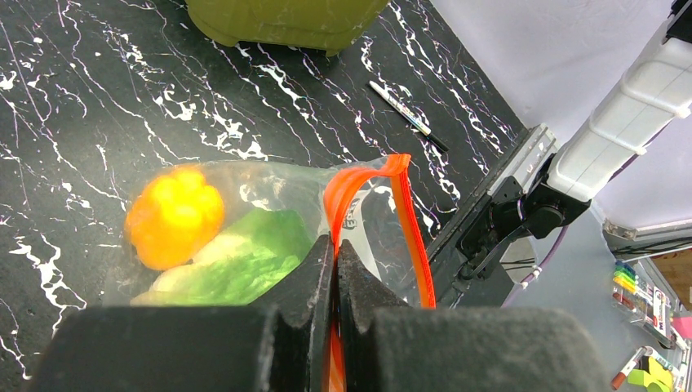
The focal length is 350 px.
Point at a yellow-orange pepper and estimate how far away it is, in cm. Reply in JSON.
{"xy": [174, 220], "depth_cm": 27.0}
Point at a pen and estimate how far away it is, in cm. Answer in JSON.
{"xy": [397, 105], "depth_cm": 53.6}
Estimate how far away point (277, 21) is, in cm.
39.9
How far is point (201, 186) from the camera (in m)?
0.292
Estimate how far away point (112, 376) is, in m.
0.030
